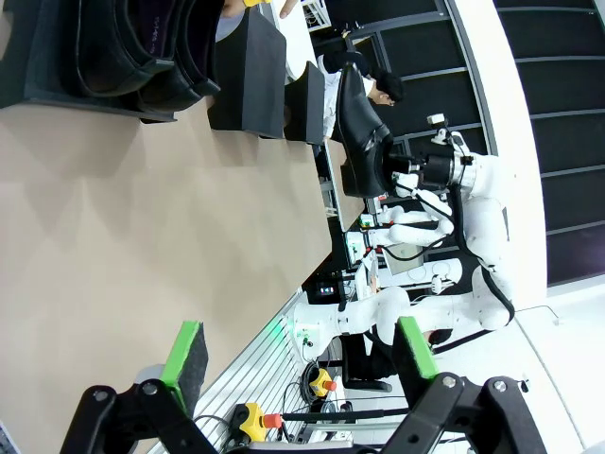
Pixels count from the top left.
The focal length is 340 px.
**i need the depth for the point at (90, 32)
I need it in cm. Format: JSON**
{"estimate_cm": 20.0}

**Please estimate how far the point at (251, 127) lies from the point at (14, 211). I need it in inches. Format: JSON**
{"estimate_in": 17.7}

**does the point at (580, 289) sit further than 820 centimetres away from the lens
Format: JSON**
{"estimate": false}

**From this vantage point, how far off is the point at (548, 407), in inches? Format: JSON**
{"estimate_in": 85.5}

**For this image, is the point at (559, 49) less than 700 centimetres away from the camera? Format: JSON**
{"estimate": true}

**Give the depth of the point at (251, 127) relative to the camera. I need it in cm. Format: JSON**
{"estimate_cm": 60.9}

